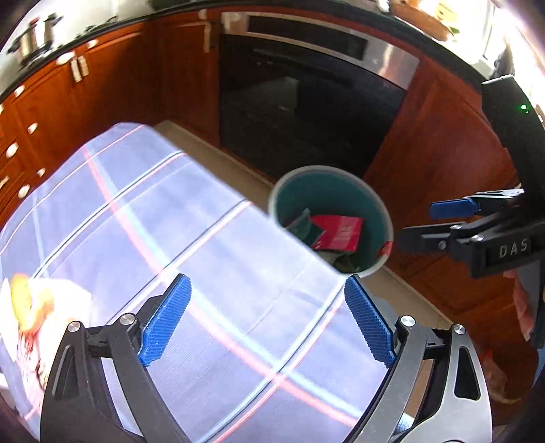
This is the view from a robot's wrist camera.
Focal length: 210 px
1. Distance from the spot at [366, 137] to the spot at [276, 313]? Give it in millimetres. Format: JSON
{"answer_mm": 456}
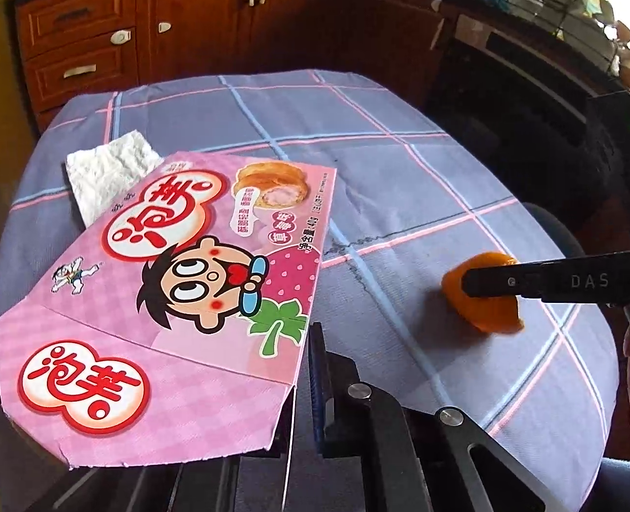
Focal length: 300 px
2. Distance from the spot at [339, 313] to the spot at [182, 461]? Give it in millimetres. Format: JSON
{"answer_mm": 139}
